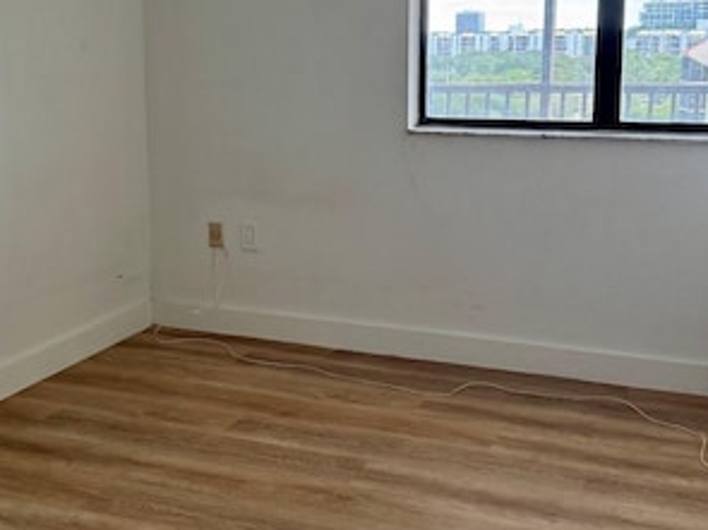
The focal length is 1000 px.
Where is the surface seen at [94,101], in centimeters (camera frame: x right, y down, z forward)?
(-108, -68, 407)

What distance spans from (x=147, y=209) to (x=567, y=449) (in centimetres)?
218

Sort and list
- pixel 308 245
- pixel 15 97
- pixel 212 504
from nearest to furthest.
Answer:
pixel 212 504
pixel 15 97
pixel 308 245

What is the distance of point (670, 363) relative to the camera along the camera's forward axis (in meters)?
3.84

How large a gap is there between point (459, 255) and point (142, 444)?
1.49m

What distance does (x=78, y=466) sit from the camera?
10.3 ft

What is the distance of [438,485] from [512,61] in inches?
66.8

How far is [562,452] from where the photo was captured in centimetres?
330

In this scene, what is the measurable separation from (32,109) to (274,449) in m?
1.59

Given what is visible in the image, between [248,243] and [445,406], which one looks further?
[248,243]

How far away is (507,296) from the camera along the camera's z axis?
13.2 ft

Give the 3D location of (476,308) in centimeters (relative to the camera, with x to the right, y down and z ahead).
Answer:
(49, 17, 409)

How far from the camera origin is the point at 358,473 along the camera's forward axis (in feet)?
10.3

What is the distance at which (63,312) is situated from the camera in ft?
13.2

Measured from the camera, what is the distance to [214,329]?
4523 mm

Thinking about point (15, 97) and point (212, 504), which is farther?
point (15, 97)

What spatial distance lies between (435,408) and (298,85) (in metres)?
1.45

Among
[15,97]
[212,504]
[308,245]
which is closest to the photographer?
[212,504]

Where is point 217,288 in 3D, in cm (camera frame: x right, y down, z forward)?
(-62, 11, 449)

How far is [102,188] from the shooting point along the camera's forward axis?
4167 millimetres

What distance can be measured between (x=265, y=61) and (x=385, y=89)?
55 cm

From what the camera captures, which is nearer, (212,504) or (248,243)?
(212,504)

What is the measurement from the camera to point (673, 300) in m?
3.80
